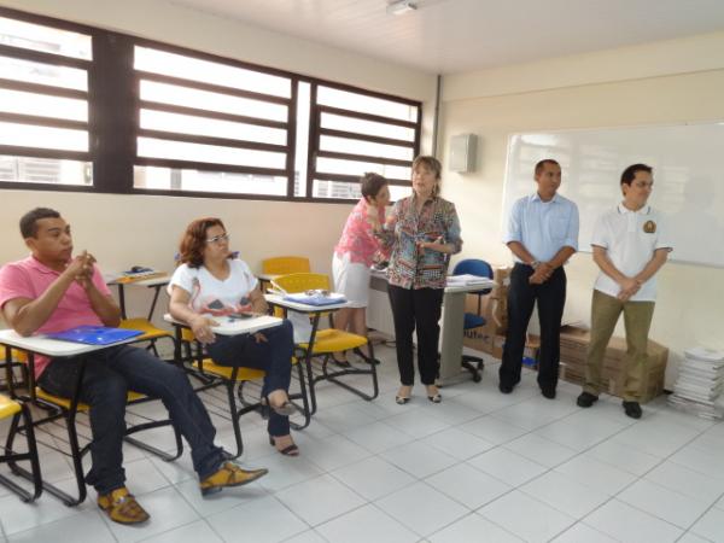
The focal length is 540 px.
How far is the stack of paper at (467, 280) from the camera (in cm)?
416.6
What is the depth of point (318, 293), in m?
3.262
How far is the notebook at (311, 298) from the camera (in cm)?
312.9
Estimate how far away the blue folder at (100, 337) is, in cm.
221.3
